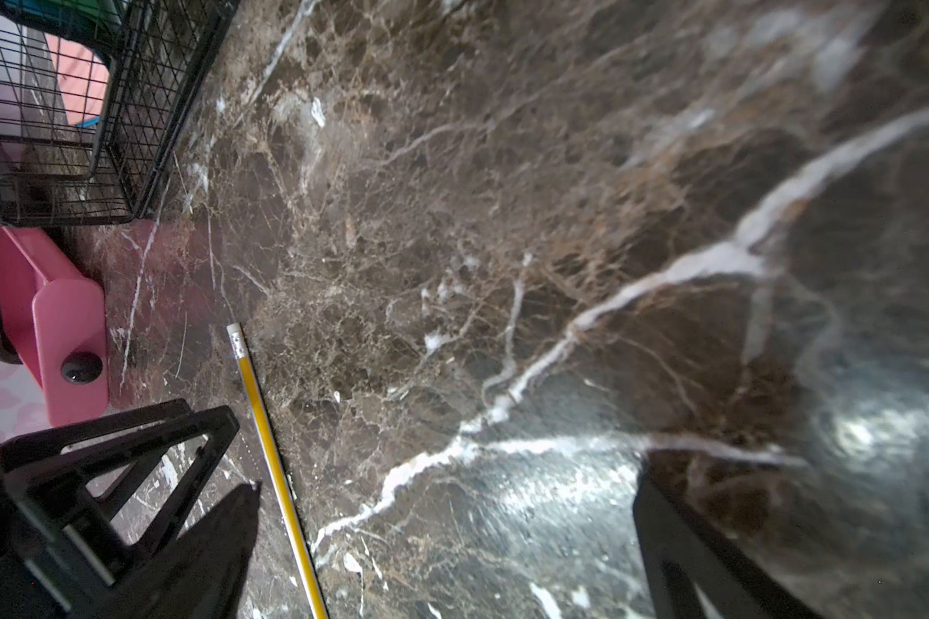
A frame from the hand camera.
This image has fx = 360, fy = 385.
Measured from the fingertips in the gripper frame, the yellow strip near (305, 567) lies 0.08 meters to the left, 0.14 meters down and 0.06 meters forward.
